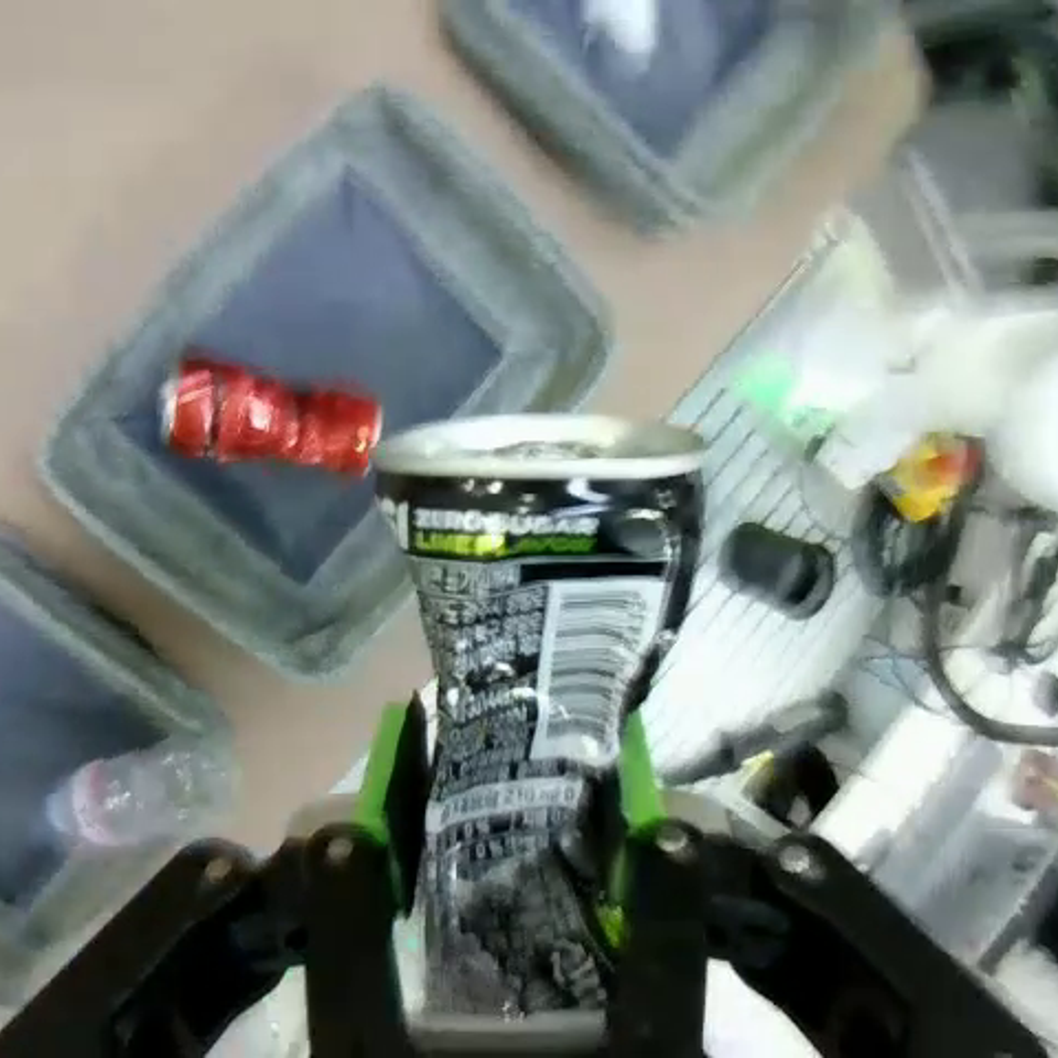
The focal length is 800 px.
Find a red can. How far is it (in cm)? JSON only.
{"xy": [228, 413], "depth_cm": 43.0}
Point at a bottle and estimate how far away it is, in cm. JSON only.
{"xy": [144, 794], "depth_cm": 40.4}
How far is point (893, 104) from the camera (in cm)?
59.0
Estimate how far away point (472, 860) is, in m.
0.120
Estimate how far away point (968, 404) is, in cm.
57.8
